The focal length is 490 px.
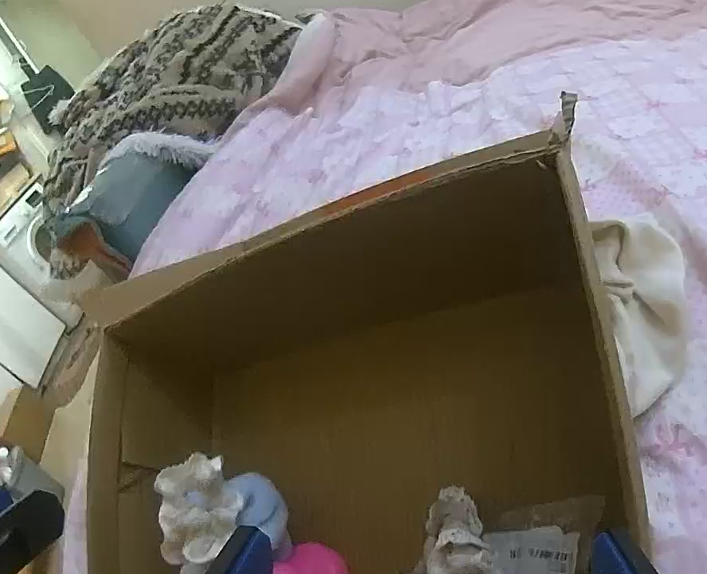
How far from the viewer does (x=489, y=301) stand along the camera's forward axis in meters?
0.269

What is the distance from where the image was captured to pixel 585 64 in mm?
643

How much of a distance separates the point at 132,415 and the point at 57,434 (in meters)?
2.023

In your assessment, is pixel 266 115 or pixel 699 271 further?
pixel 266 115

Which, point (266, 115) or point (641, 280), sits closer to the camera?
point (641, 280)

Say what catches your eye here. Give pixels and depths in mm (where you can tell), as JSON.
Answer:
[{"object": "cream frilly sock", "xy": [197, 505], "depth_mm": 210}, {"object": "clear packet", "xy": [544, 559]}, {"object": "open cardboard box", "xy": [606, 346], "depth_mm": 131}, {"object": "cream cloth", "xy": [650, 309], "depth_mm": 251}]

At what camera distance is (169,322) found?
0.287m

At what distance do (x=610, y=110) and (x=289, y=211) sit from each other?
0.401m

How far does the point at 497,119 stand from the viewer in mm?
586

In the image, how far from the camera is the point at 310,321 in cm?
29.6

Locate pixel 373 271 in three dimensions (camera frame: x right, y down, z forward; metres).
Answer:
(0.010, -0.008, 0.247)

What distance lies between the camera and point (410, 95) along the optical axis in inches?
33.00

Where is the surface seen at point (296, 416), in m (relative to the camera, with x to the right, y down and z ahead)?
(-0.038, 0.082, 0.308)

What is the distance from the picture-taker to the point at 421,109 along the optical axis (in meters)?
0.776

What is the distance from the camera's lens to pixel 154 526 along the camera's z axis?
27.2cm

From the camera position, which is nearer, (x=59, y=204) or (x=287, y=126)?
(x=287, y=126)

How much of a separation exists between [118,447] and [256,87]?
0.781 meters

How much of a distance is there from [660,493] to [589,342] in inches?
3.47
